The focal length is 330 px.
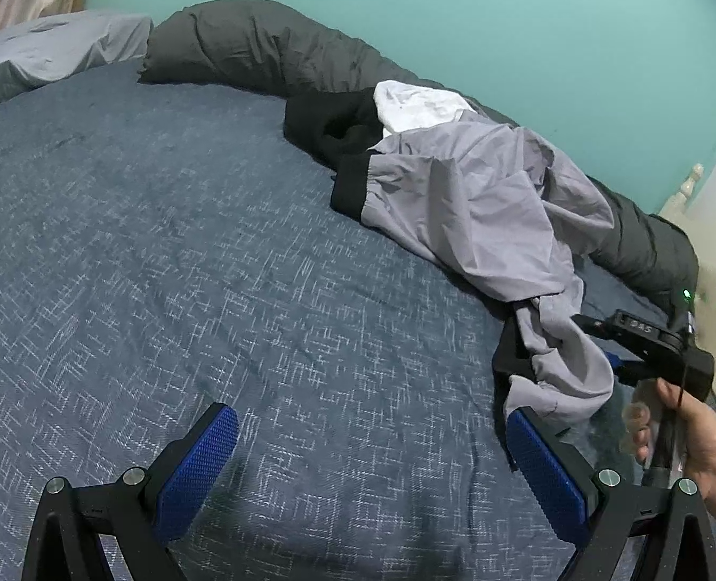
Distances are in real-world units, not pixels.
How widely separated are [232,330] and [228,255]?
7.4 cm

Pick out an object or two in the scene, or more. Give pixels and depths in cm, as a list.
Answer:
- blue bedspread (157, 266): 21.1 cm
- rolled dark duvet (263, 47): 52.6 cm
- black garment (332, 122): 46.1 cm

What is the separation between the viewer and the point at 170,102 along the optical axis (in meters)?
0.454

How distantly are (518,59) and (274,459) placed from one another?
3.797 ft

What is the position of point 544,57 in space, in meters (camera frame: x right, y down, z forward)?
(0.580, -0.759, 0.726)

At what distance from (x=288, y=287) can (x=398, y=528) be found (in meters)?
0.188

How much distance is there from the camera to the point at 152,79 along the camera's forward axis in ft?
1.659

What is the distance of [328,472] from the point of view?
0.545 feet

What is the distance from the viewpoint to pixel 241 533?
4.81 inches

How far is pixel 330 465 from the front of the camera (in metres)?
0.169

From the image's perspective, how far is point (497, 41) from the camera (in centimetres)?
73.6

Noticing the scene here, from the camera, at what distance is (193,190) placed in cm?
29.3

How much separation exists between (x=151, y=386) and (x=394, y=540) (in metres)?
0.164

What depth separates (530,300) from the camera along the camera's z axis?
1.092 ft

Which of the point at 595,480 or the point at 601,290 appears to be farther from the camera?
the point at 601,290

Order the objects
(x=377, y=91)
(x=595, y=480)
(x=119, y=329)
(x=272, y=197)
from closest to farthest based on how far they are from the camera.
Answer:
(x=595, y=480) < (x=119, y=329) < (x=272, y=197) < (x=377, y=91)

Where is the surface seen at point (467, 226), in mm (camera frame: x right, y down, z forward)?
(119, -71, 341)

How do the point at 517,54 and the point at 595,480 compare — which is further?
the point at 517,54
